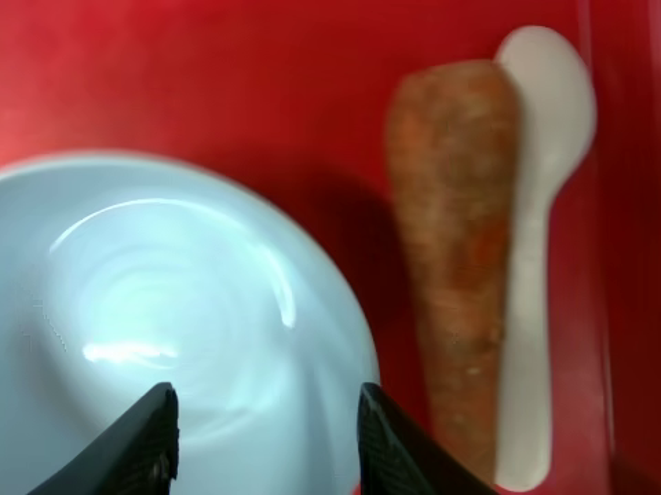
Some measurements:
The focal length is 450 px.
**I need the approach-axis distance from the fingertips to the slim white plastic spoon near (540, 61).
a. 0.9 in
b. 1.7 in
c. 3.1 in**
c. 3.1 in

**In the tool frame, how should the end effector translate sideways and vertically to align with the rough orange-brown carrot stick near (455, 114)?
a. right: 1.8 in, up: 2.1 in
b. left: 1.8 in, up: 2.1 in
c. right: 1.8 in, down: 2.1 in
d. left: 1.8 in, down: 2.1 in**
a. right: 1.8 in, up: 2.1 in

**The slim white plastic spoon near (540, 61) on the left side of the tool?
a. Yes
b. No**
b. No

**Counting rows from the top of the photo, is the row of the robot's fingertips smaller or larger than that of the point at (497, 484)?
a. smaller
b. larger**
a. smaller

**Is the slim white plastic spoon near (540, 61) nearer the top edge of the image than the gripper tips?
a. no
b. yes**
b. yes

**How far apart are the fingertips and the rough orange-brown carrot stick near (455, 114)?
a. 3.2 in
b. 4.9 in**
a. 3.2 in

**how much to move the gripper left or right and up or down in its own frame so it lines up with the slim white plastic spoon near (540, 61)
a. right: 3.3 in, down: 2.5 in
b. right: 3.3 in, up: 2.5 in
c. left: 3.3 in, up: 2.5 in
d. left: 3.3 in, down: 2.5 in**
b. right: 3.3 in, up: 2.5 in

